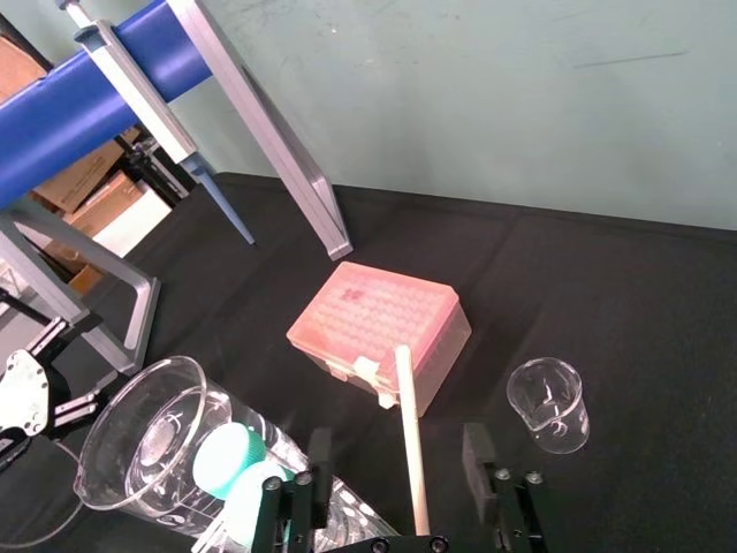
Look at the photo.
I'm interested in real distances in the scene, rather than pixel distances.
Length of the straight line joining the spot at pixel (232, 295) and the spot at pixel (141, 260)? Tell me briefly. Around 281 millimeters.
how much further is the spot at pixel (232, 295) than the spot at pixel (388, 391) from the cam
Tell me briefly. About 240 millimeters.
does the spot at pixel (306, 196) sit further than 200 millimeters away from the lens
Reply YES or NO. YES
What depth does the camera see the spot at pixel (253, 206) at? Answer in a sentence. I'd say 667 millimeters.
Tell me how far into the scene the spot at pixel (141, 260) sits, measured from the camera. Tell me briefly. 726 millimeters, roughly.
For the log: distance between the spot at pixel (388, 391) and the spot at pixel (632, 357)? Tell me briefly. Approximately 156 millimeters.
